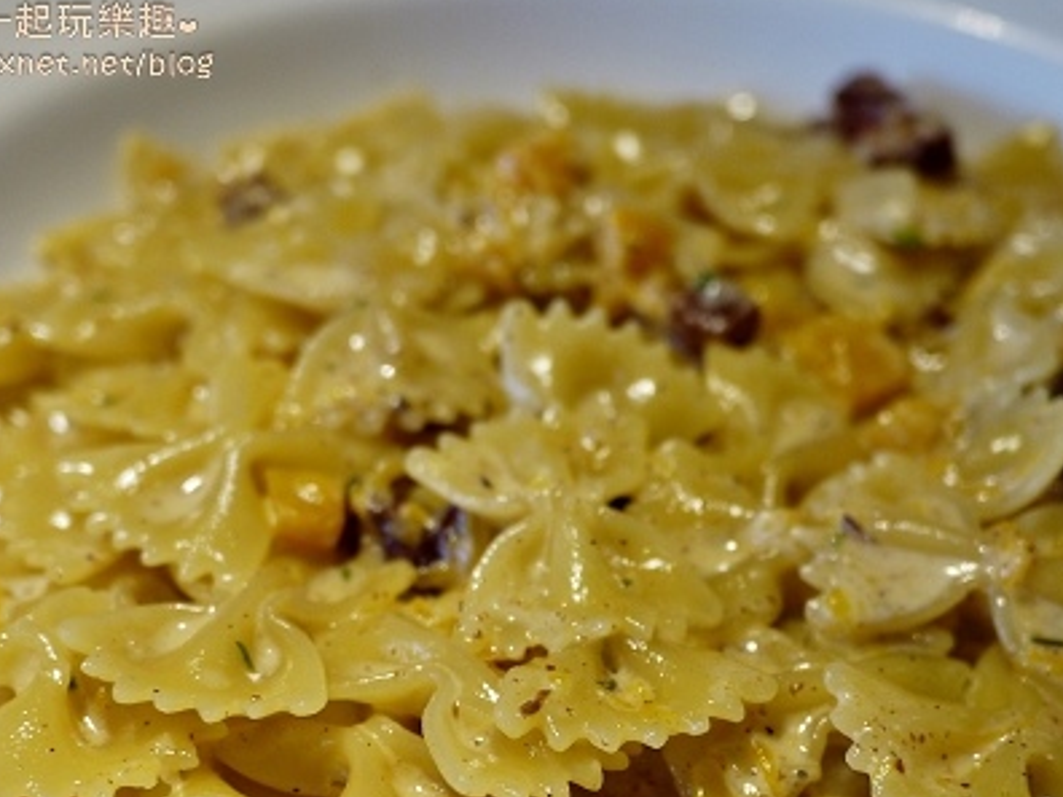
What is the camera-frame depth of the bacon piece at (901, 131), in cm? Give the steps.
Edge pixels: (834, 92), (952, 175)
True size across the line of sight ≈ 2.4 cm
Apparent size = √((952 − 834)² + (175 − 92)²) = 144 px
Focal length ≈ 1390 px
Depth = focal length × true size ÷ apparent size = 1390 × 2.4 ÷ 144 = 23.2 cm
